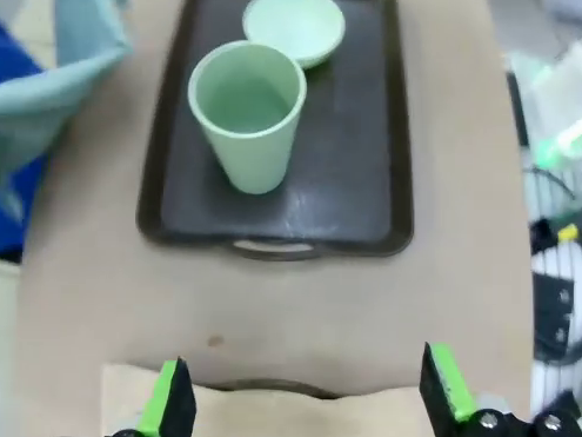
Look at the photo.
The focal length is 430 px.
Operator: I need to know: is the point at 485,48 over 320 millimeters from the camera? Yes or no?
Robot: Yes.
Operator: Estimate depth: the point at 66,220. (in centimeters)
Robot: I'd estimate 44.6 centimeters.
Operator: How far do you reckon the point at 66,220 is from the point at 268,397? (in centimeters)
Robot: About 29.8 centimeters.
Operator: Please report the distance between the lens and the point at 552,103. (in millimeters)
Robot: That's 614 millimeters.
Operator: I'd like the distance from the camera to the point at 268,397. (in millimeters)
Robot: About 382 millimeters from the camera.
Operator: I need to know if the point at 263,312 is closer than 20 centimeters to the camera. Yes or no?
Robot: No.
